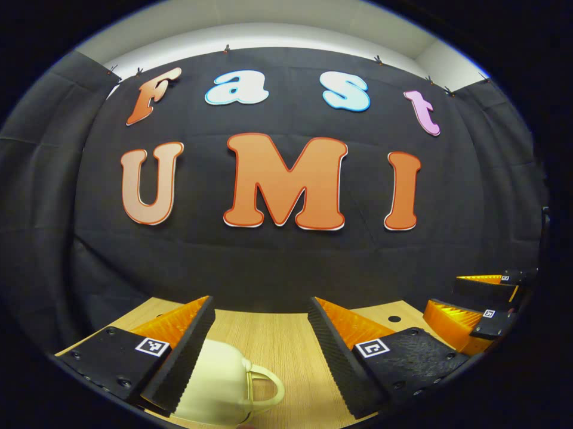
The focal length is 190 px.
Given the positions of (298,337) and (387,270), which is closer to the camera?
(298,337)

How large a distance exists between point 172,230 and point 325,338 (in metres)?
0.656

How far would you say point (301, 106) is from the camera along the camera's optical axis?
0.594 m

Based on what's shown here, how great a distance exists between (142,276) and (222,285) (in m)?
0.371

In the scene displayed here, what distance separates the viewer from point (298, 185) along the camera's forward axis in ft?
1.993

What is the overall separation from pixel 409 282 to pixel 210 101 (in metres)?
1.133

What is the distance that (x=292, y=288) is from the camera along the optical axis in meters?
0.659

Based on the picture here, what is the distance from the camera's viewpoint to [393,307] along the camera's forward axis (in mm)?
619

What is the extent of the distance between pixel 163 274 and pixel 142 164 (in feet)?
1.665

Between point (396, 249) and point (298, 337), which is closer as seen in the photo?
point (298, 337)

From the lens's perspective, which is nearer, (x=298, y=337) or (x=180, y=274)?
(x=298, y=337)

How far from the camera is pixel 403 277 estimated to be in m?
0.647

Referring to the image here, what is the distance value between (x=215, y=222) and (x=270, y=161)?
291 millimetres

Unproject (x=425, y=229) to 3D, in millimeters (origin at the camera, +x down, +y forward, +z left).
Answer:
(65, 621, -569)

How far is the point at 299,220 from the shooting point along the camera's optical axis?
2.004 ft

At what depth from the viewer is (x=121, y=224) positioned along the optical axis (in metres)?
0.565

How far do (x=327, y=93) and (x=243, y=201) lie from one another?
1.898ft

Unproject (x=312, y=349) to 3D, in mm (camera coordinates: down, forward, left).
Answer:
(455, 433, -94)

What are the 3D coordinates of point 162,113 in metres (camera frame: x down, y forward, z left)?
(-0.458, 0.528, 0.465)

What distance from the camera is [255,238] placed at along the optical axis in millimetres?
625

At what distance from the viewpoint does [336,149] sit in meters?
0.614
